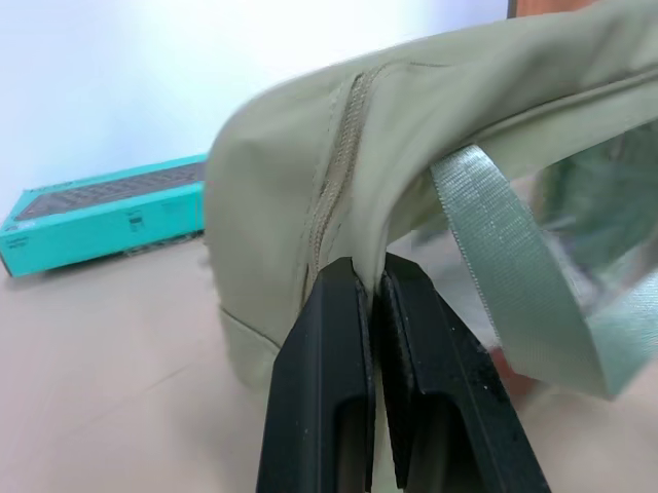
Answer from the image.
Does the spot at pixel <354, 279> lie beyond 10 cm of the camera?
no
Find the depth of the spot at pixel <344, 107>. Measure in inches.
4.0 in
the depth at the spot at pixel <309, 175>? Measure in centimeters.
10.6 cm
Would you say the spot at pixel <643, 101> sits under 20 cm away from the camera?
yes
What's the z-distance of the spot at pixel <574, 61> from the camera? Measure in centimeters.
10.7 cm
